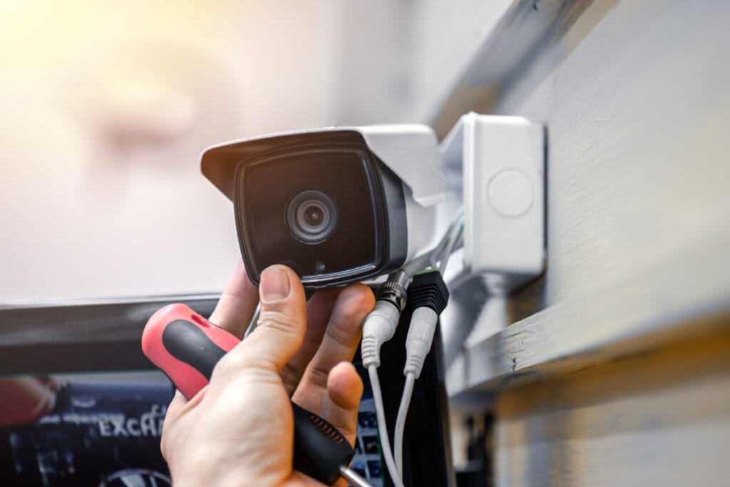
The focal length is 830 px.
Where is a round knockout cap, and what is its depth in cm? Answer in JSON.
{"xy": [510, 192], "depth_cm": 44.9}
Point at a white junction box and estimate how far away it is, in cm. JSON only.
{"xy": [500, 195], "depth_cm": 44.9}
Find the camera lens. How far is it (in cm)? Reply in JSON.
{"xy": [311, 216], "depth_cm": 43.5}
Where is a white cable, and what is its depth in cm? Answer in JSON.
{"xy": [403, 420], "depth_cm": 38.0}
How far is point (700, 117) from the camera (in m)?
0.319
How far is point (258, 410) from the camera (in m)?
0.374
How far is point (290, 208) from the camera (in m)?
0.434
